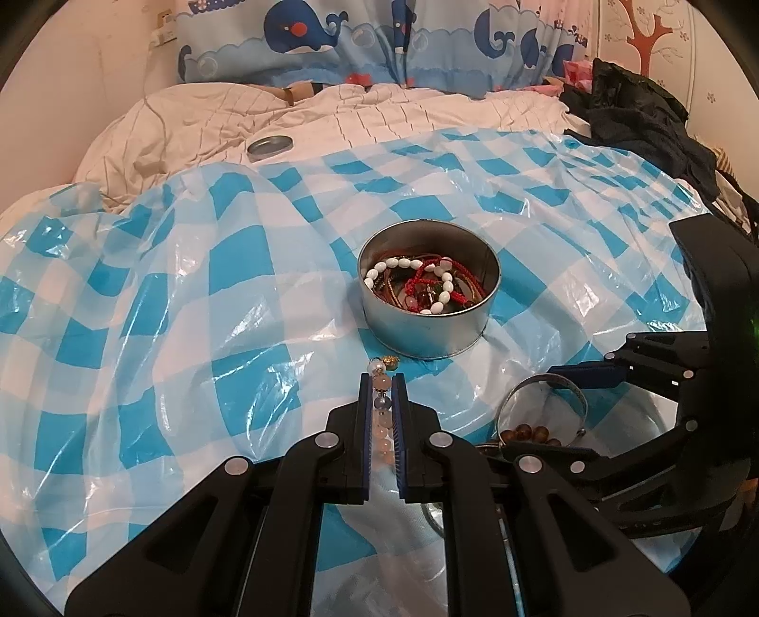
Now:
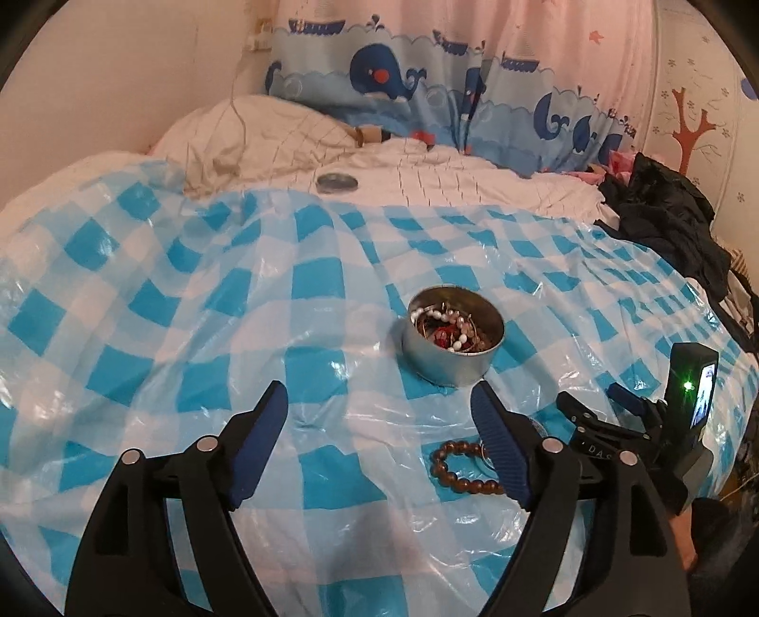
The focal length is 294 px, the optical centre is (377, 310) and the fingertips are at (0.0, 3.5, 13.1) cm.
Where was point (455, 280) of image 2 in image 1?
[418, 214]
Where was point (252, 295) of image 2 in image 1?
[172, 301]
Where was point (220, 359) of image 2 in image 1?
[147, 394]
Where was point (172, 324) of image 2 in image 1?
[102, 363]
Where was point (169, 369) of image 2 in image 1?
[102, 420]
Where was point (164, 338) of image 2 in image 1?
[95, 383]
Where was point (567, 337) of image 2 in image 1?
[579, 258]
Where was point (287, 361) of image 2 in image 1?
[218, 378]
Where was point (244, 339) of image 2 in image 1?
[166, 362]
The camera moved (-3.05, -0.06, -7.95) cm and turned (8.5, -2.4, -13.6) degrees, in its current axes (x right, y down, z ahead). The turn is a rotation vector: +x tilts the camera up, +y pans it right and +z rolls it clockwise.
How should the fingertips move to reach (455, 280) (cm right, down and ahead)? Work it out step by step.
In image 1: (418, 214)
Lens distortion: small
With the camera's turn undone = (418, 214) rotated by (-8.5, 2.4, 13.6) degrees = (445, 273)
Parallax in x = 445 - 455 = -10 px
Pixels from centre = 445 - 377 = 68 px
Depth = (focal length · move right - pixels from centre · move ahead) / parallax = (294 · (-3.05) - 68 · (-7.95)) / (-10) = (-896.7 - (-540.6)) / (-10) = -356.1 / (-10) = 35.6 cm
Right of the camera ≈ 9.8 cm
Down from the camera ≈ -3.7 cm
Offset = (right, down, depth) - fingertips = (9.8, -3.7, 35.6) - (0.0, 3.5, 13.1) = (9.8, -7.2, 22.5) cm
Is that point where the fingertips would close? no
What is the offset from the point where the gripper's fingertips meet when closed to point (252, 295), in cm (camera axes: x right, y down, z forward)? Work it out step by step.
In image 1: (172, 301)
Lens distortion: too large to triangulate
Depth ≈ 29.3 cm
Right of the camera ≈ -13.3 cm
Down from the camera ≈ -1.6 cm
Offset = (right, down, depth) - fingertips = (-13.3, -1.6, 29.3) - (0.0, 3.5, 13.1) = (-13.3, -5.1, 16.2) cm
Is that point where the fingertips would close? no
